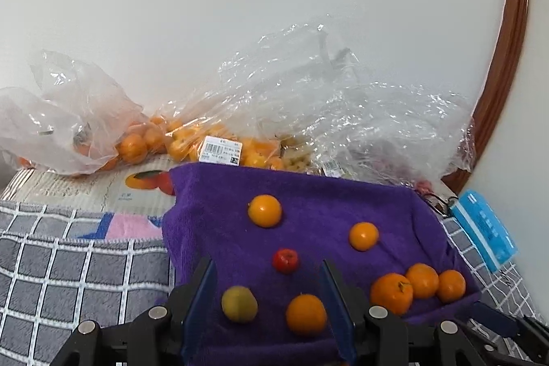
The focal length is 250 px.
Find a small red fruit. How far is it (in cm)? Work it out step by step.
Position in the image: (286, 259)
Endpoints: (272, 261), (299, 261)
Apparent size = 299 − 272 = 27 px
Physical size ≈ 2.4 cm
Depth = focal length × physical size ÷ apparent size = 250 × 2.4 ÷ 27 = 22.2 cm
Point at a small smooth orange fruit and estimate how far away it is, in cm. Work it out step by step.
Position in the image: (263, 211)
Endpoints: (247, 211), (282, 211)
Apparent size = 282 − 247 = 35 px
Physical size ≈ 3.5 cm
Depth = focal length × physical size ÷ apparent size = 250 × 3.5 ÷ 35 = 25.0 cm
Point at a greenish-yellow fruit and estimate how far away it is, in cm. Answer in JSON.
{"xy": [238, 303], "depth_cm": 17.0}
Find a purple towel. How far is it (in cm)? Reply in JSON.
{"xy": [209, 222], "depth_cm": 22.6}
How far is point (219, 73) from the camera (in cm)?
28.8
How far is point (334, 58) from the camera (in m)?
0.36
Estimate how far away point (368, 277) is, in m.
0.24
